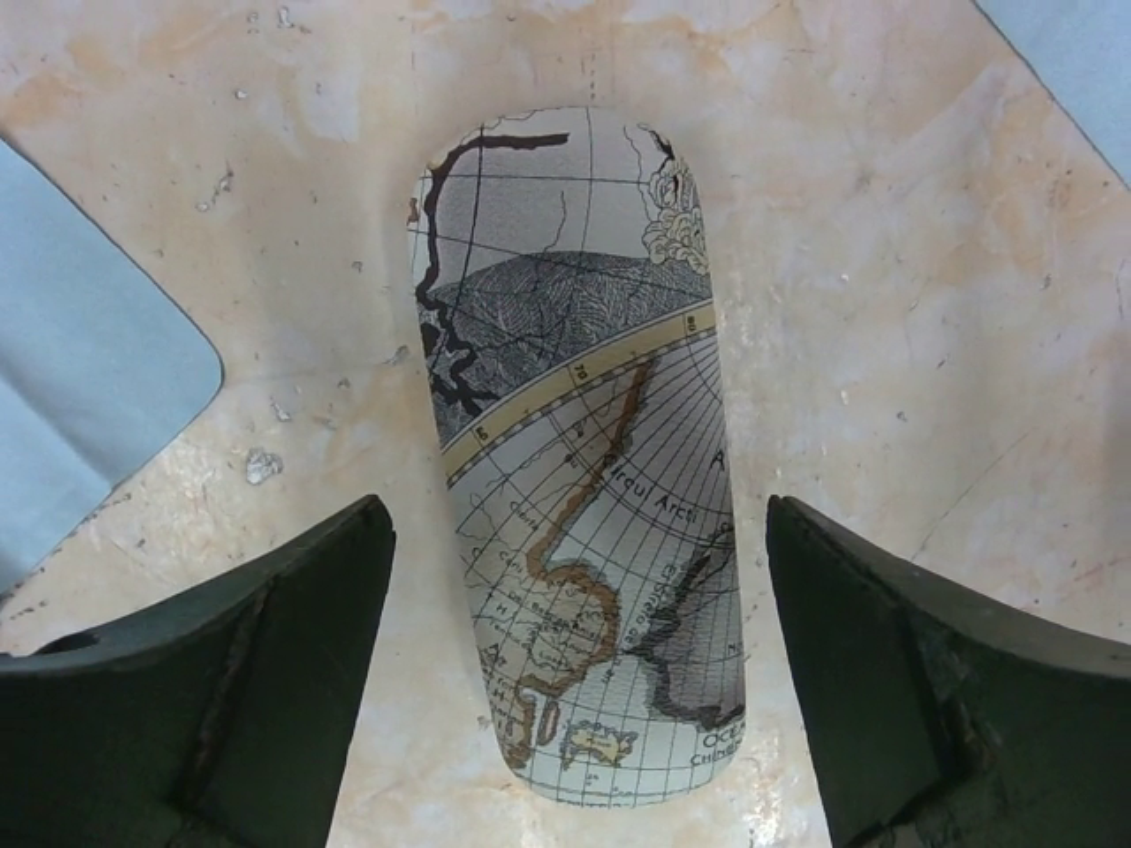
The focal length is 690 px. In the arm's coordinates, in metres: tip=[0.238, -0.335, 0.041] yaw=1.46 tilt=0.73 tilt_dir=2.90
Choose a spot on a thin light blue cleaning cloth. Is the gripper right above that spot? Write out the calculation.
Thin light blue cleaning cloth: at (108, 370)
Spot straight below the gripper: (578, 513)
Error right in the image ≈ -0.108 m
Error up in the image ≈ 0.031 m
Image right, in the arm's axes = (cos(yaw), sin(yaw)) = (cos(1.46), sin(1.46)) = (0.111, 0.994)
Image up, in the arm's axes = (-sin(yaw), cos(yaw)) = (-0.994, 0.111)
Move = error right × image right + error up × image up = -0.108 × (0.111, 0.994) + 0.031 × (-0.994, 0.111) = (-0.043, -0.104) m
Target = tip + move = (0.238, -0.335) + (-0.043, -0.104) = (0.195, -0.439) m
Distance to move = √((-0.043)² + (-0.104)²) = 0.113 m
Lined up (within 0.02 m)? 0.113 ≥ 0.02, so no
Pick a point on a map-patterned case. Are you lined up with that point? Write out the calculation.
Map-patterned case: at (562, 278)
Spot straight below the gripper: (578, 513)
Error right in the image ≈ -0.004 m
Error up in the image ≈ 0.049 m
Image right, in the arm's axes = (cos(yaw), sin(yaw)) = (cos(1.46), sin(1.46)) = (0.111, 0.994)
Image up, in the arm's axes = (-sin(yaw), cos(yaw)) = (-0.994, 0.111)
Move = error right × image right + error up × image up = -0.004 × (0.111, 0.994) + 0.049 × (-0.994, 0.111) = (-0.049, 0.001) m
Target = tip + move = (0.238, -0.335) + (-0.049, 0.001) = (0.189, -0.334) m
Distance to move = √((-0.049)² + 0.001²) = 0.049 m
Lined up (within 0.02 m)? 0.049 ≥ 0.02, so no
